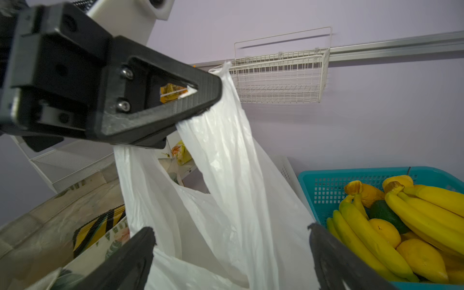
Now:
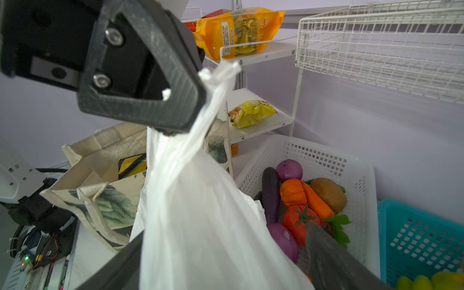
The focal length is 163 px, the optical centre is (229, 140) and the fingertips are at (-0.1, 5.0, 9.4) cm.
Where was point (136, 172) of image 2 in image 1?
[97, 239]
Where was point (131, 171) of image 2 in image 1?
[88, 242]
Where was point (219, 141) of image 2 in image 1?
[173, 177]
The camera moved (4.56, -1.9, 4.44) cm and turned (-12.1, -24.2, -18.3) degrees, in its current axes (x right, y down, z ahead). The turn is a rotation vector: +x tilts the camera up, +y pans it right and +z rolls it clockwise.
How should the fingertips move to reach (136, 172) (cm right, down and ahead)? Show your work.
Same point in image 1: (97, 239)
Lens distortion: small
With the camera's turn undone = (97, 239) rotated by (12.1, 24.2, 18.3) degrees = (178, 158)
Parallax in x = 178 − 136 = 42 px
Pixels from centre = 178 − 229 = -51 px
Depth = (focal length × move right − pixels from centre × move ahead) / parallax = (163 × 4.56 − (-51) × 4.44) / 42 = (743.28 − (-226.44)) / 42 = 969.72 / 42 = 23.1 cm
Right of the camera ≈ -13.1 cm
Down from the camera ≈ 4.3 cm
Offset = (right, down, depth) − fingertips = (-13.1, 4.3, 23.1) − (-0.1, 5.0, 9.4) = (-13.0, -0.7, 13.7) cm
Between the fingers? no
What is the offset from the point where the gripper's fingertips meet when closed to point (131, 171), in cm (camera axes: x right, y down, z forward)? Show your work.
Same point in image 1: (88, 242)
Lens distortion: small
With the camera's turn undone = (88, 242) rotated by (12.1, 24.2, 18.3) degrees = (173, 158)
Parallax in x = 173 − 131 = 42 px
Pixels from centre = 173 − 229 = -56 px
Depth = (focal length × move right − pixels from centre × move ahead) / parallax = (163 × 4.56 − (-56) × 4.44) / 42 = (743.28 − (-248.64)) / 42 = 991.92 / 42 = 23.6 cm
Right of the camera ≈ -14.2 cm
Down from the camera ≈ 4.2 cm
Offset = (right, down, depth) − fingertips = (-14.2, 4.2, 23.6) − (-0.1, 5.0, 9.4) = (-14.1, -0.8, 14.2) cm
Between the fingers? no
